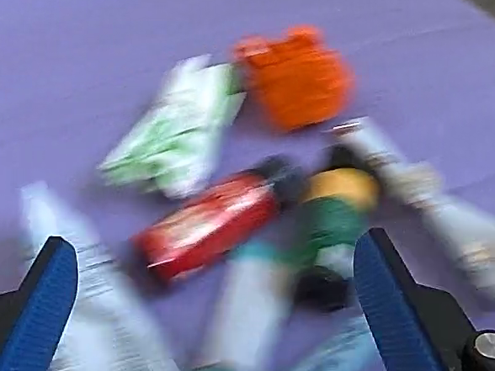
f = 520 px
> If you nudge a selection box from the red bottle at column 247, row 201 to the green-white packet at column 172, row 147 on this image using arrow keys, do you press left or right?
Left.
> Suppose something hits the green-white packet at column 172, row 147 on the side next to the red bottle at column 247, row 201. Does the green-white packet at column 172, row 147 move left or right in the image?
Left.
